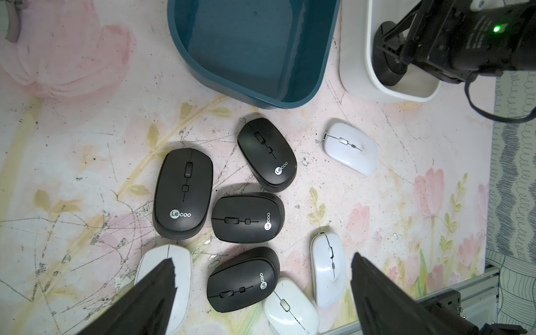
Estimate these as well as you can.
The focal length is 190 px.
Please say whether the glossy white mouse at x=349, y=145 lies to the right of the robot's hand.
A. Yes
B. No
A.
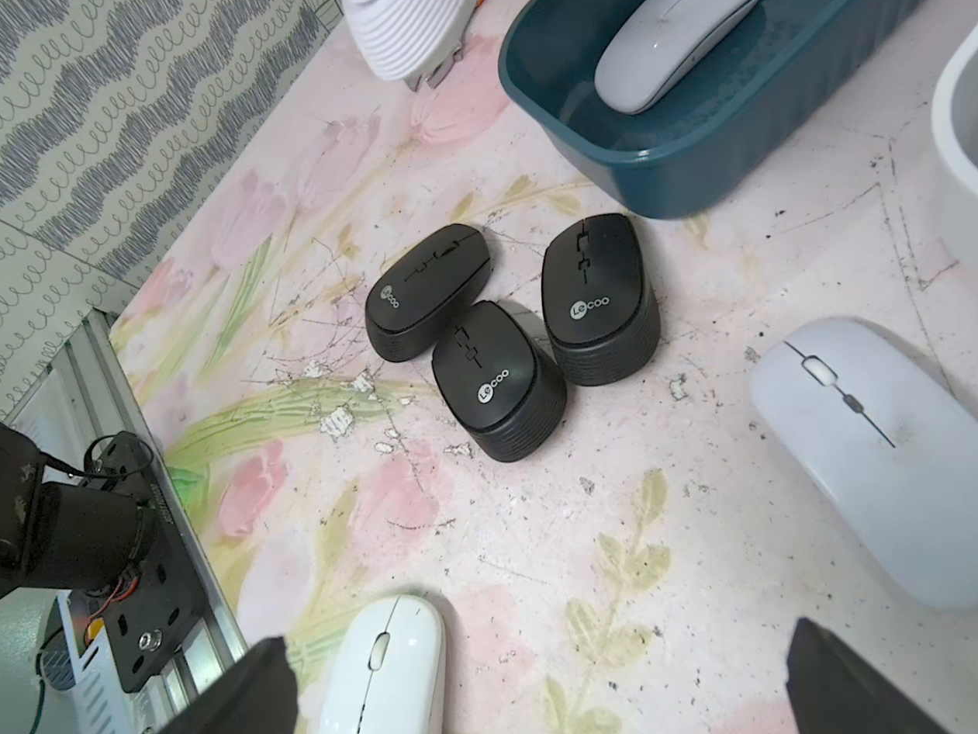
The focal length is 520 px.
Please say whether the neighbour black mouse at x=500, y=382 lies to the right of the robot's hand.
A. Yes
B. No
B.
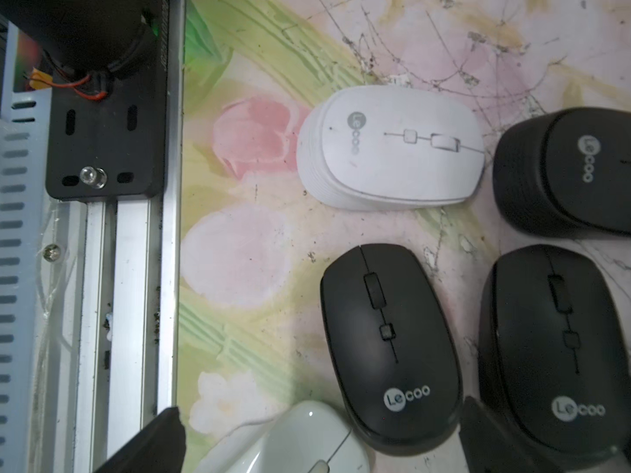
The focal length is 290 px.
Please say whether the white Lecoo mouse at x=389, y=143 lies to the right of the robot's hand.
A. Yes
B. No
A.
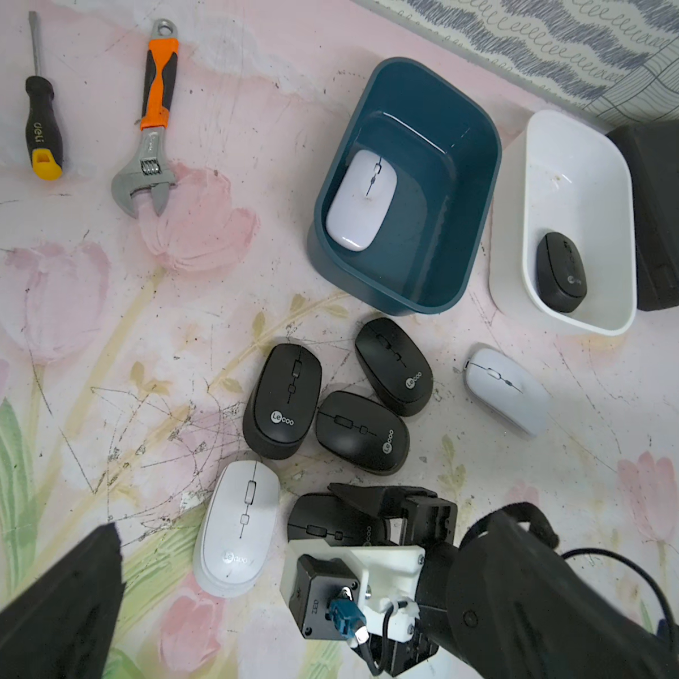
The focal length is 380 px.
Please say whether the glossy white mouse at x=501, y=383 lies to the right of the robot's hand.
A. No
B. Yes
B.
